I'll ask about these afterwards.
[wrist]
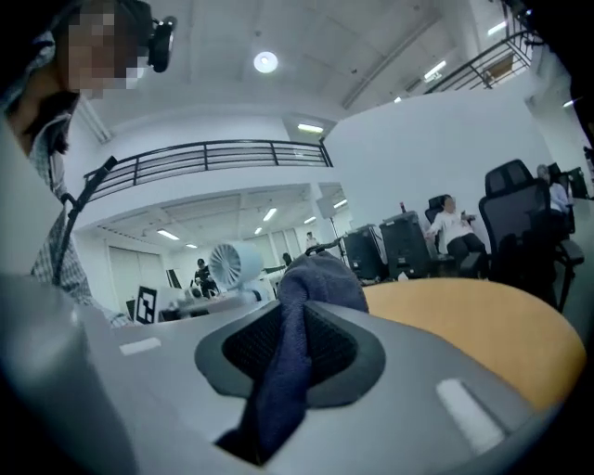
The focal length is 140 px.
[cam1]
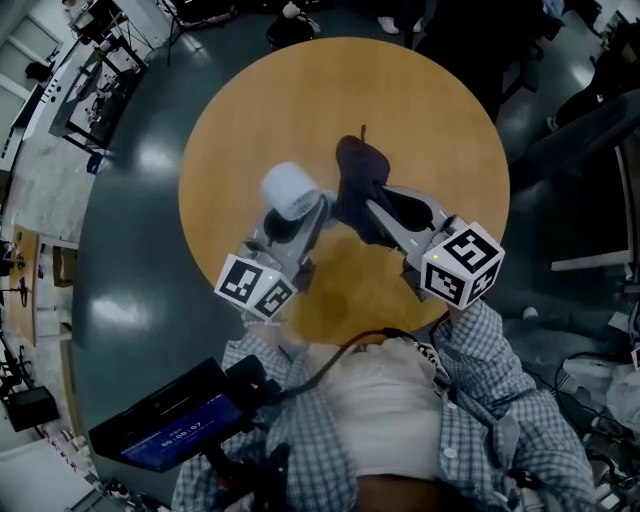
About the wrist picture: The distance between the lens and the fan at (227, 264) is 0.18 meters.
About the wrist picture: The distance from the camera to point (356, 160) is 2.62 meters.
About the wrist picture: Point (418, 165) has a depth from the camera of 1.63 meters.
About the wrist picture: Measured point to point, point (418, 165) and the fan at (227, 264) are 2.72 meters apart.
